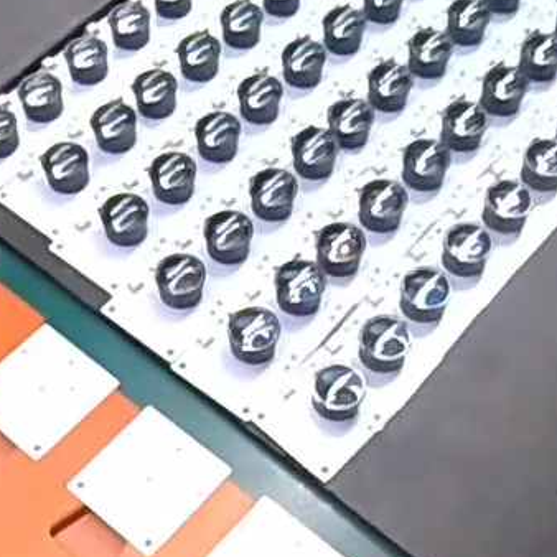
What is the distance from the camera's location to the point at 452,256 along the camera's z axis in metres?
0.477

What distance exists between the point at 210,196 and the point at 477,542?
20.7cm

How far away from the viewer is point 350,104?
1.699 ft

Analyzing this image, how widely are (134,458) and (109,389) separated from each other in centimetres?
3.3

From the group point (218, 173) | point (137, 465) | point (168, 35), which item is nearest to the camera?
point (137, 465)

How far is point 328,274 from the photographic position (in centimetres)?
47.0

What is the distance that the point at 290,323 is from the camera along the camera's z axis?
0.456 meters

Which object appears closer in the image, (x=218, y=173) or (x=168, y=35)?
(x=218, y=173)

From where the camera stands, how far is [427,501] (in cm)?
41.2

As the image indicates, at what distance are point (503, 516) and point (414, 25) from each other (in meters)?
0.283

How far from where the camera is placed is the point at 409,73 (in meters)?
0.543

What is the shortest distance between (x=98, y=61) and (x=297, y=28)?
0.360 feet

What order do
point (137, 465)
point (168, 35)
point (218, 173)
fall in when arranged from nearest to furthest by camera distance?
point (137, 465) < point (218, 173) < point (168, 35)

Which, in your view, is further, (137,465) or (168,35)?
(168,35)

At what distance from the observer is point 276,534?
36.8cm

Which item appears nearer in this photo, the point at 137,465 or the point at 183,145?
the point at 137,465

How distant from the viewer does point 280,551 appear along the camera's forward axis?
364mm

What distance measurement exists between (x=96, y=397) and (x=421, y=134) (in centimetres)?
22.8

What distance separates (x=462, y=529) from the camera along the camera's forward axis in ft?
1.328

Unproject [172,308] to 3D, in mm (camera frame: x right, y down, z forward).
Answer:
(-49, 14, 458)

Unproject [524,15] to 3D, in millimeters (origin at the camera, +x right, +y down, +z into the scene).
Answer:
(132, -141, 581)

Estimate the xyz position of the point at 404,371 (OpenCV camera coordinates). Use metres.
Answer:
(0.055, 0.041, 0.445)

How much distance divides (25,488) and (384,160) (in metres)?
0.245
